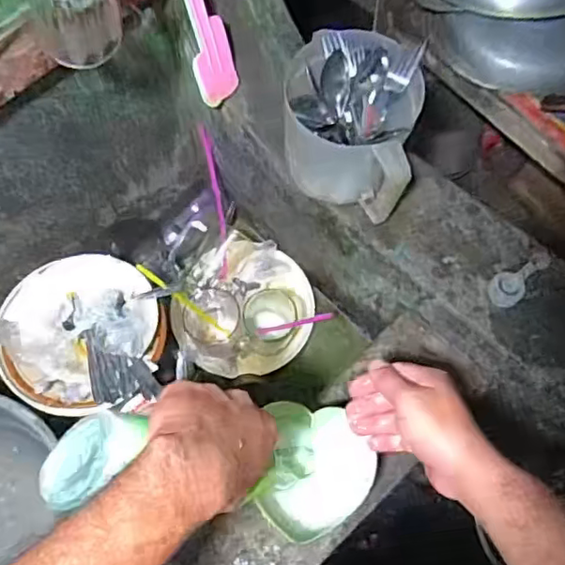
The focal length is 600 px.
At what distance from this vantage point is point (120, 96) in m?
0.73

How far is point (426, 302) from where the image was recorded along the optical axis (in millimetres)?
724

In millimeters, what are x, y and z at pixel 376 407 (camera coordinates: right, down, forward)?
(88, 118, 563)

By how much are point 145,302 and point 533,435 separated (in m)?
0.51

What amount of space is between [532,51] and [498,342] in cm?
71.6

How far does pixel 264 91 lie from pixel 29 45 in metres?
0.30

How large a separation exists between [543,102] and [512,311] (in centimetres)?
65.4

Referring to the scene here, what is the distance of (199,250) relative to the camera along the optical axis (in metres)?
0.93

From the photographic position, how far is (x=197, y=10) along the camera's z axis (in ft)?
2.10

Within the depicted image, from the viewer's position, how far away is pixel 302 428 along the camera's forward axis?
66.9 cm

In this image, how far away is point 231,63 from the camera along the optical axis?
711 millimetres

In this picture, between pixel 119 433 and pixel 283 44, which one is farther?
pixel 283 44

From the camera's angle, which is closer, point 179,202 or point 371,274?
point 371,274

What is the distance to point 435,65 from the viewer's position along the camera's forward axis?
1.27 metres

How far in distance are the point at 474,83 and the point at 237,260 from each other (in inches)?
23.23

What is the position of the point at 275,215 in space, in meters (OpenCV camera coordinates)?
(-0.011, -0.097, 0.874)

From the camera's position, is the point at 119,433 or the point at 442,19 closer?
the point at 119,433

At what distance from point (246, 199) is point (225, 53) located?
0.26 m

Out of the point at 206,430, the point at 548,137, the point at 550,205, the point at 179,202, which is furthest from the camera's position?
the point at 550,205

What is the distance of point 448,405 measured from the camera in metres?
0.48

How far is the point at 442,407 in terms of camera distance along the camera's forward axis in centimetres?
48.1

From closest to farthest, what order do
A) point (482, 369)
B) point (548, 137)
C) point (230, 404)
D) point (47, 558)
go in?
point (47, 558)
point (230, 404)
point (482, 369)
point (548, 137)

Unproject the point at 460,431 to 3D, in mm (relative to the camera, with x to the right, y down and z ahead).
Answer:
(139, 117, 472)
